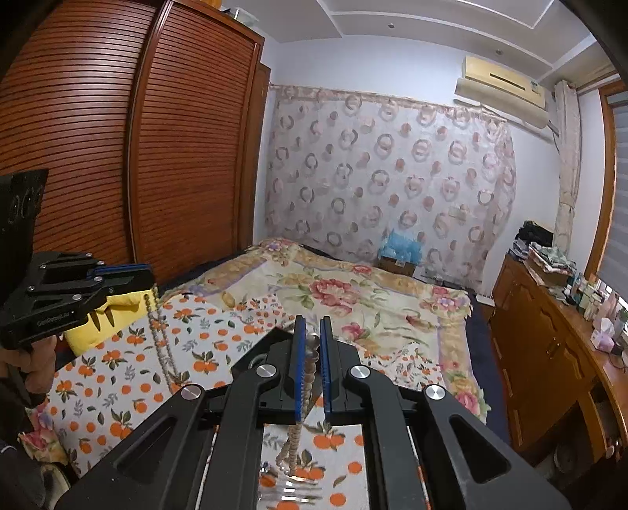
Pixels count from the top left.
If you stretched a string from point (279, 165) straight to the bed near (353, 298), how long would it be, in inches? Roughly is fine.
64 in
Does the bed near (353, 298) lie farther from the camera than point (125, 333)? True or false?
true
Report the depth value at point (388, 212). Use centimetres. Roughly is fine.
201 cm
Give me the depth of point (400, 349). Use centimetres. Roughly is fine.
87 cm
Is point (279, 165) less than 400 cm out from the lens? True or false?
true
